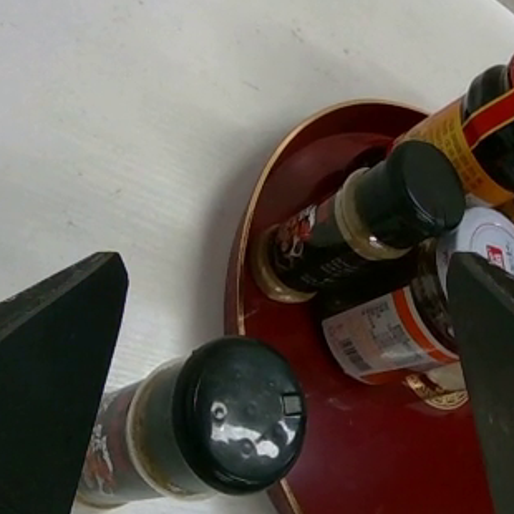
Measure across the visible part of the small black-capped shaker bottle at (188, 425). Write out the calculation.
Physical size ≈ 3.6 cm
Endpoints: (183, 358), (195, 498)
Size in pixels = √((195 − 183)² + (498 − 358)²) = 141 px
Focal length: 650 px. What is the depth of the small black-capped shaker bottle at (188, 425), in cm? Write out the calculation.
Depth = focal length × physical size / size in pixels = 650 × 3.6 / 141 = 16.6 cm
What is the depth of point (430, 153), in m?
0.26
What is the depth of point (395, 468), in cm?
32.3
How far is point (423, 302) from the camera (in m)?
0.27
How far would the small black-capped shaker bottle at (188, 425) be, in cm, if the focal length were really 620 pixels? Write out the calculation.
Depth = focal length × physical size / size in pixels = 620 × 3.6 / 141 = 15.8 cm
